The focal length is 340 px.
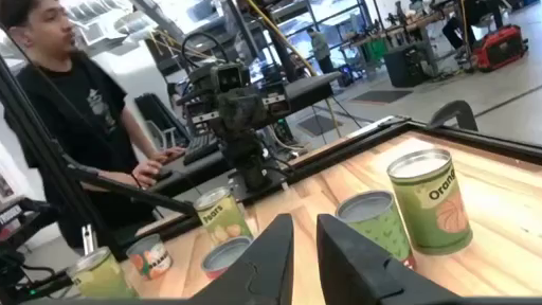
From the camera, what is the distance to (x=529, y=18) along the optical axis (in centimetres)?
522.3

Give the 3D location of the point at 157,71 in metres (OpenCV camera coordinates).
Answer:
(-1.740, -1.233, 5.333)

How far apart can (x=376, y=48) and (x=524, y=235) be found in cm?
549.8

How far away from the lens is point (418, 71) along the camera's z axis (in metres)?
4.810

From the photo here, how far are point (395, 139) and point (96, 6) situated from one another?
5144mm

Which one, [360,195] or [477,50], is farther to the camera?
[477,50]

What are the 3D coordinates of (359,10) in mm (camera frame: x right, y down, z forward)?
(1355, -2171, 5302)

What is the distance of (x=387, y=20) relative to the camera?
487.4cm

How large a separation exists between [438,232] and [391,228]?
0.205ft

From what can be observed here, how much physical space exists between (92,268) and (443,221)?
490 mm

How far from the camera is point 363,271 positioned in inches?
2.65

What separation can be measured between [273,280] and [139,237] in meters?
0.839

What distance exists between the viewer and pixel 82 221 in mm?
739

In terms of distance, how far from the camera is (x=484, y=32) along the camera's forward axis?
4.441 m

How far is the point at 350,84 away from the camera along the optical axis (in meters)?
5.888

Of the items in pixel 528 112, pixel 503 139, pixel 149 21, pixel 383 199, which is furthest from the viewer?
pixel 149 21

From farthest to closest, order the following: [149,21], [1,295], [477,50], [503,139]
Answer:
[149,21], [477,50], [1,295], [503,139]

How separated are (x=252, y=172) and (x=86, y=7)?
504.2 centimetres

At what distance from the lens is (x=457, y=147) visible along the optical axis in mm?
597

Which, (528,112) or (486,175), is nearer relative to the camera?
(486,175)

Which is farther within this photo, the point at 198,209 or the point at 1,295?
the point at 1,295

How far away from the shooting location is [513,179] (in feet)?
1.463

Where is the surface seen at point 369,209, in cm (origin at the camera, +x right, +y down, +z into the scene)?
(10.7, 6.2, 36.7)
